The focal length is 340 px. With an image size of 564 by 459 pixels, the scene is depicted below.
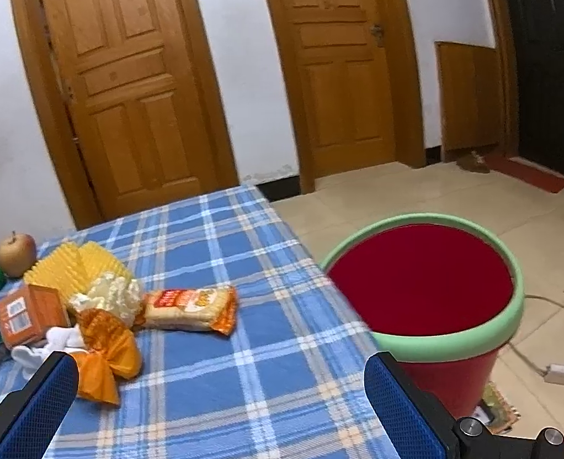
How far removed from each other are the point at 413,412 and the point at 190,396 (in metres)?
0.174

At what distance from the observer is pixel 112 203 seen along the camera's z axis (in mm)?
1981

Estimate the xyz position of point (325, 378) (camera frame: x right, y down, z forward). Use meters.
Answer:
(0.032, 0.097, 0.210)

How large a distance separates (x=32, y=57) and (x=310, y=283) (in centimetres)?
186.2

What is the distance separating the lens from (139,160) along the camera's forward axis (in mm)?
1923

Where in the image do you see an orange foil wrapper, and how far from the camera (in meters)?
(108, 355), 0.206 meters

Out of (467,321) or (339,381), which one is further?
(467,321)

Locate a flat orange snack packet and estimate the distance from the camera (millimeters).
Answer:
(191, 309), 262 millimeters

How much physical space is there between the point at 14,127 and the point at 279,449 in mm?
1973

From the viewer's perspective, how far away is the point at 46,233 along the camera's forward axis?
164.2 cm

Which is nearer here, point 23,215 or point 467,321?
point 467,321

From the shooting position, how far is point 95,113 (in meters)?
1.742

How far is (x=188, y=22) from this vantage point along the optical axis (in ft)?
4.895

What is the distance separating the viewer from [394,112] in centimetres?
229.5

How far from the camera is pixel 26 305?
0.685 feet

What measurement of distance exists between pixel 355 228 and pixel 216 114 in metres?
0.929

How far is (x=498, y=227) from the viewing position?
1.427 m

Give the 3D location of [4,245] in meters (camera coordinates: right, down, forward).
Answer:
(-0.411, 0.016, 0.385)

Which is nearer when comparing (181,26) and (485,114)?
(181,26)
